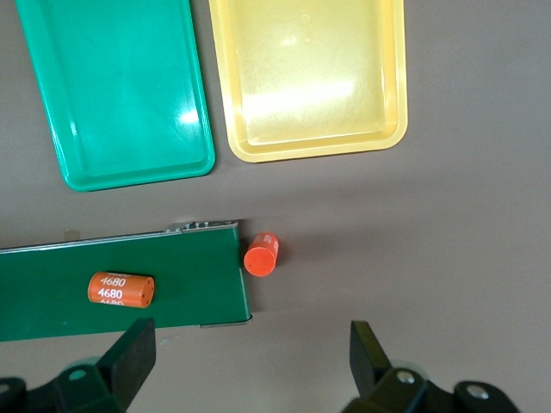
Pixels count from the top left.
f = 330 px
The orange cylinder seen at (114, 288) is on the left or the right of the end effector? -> left
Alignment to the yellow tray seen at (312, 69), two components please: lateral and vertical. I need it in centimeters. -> 6.7cm to the right, 22.8cm up
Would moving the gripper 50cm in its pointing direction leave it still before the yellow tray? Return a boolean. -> false
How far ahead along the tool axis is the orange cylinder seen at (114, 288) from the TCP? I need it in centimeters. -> around 32.0cm
